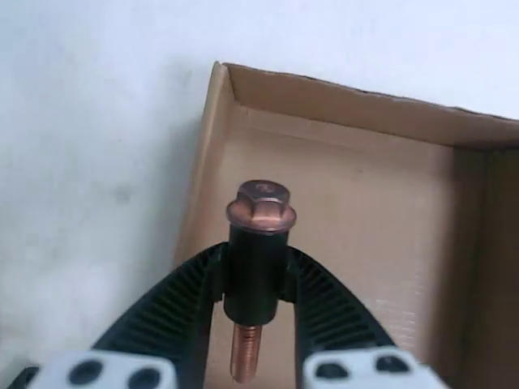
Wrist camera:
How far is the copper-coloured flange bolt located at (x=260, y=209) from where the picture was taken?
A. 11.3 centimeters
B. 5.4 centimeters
A. 11.3 centimeters
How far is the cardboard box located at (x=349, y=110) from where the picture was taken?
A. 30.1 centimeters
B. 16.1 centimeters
B. 16.1 centimeters
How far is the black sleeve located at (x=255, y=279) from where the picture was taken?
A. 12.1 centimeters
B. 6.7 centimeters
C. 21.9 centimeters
A. 12.1 centimeters
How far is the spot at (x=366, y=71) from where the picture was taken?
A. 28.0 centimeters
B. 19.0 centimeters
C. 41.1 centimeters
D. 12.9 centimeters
B. 19.0 centimeters
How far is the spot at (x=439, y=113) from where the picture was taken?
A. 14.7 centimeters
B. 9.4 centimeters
A. 14.7 centimeters
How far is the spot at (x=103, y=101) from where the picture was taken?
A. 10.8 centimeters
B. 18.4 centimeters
B. 18.4 centimeters
